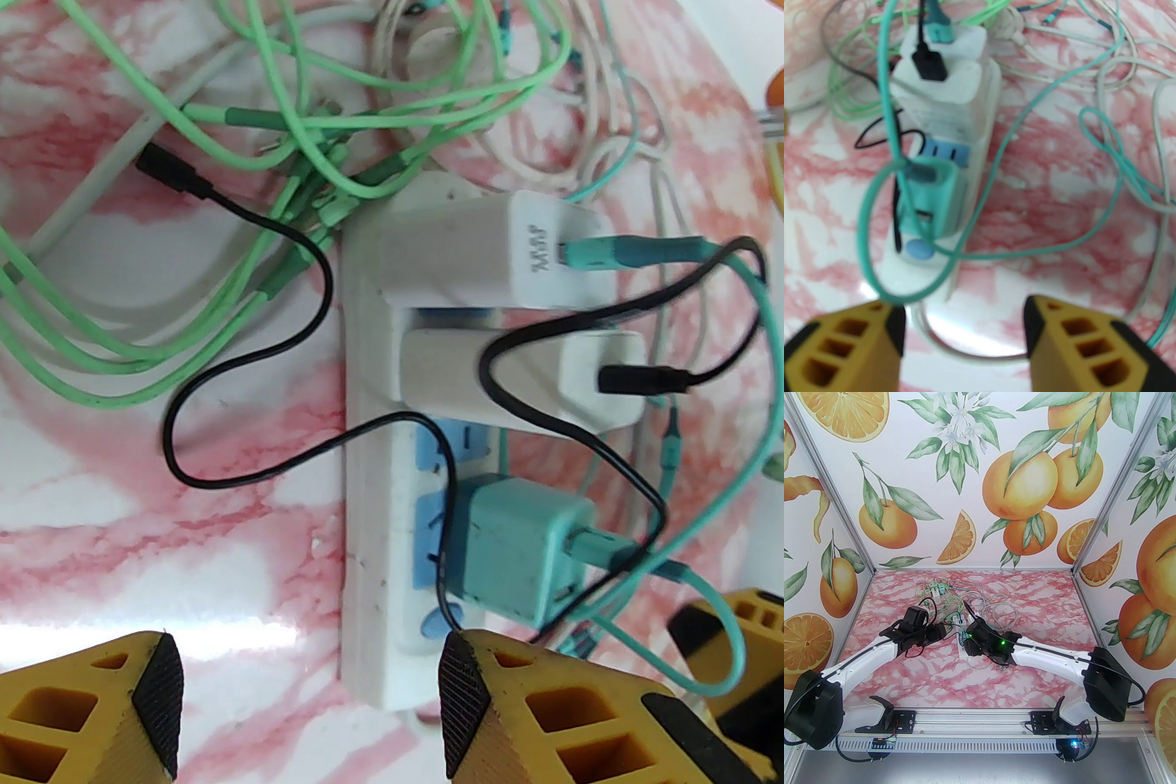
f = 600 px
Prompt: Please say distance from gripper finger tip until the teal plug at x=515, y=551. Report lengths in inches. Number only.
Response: 3.7

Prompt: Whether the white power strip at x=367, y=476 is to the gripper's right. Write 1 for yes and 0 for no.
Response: 1

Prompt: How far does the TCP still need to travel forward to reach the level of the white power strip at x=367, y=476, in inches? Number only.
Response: 3.5

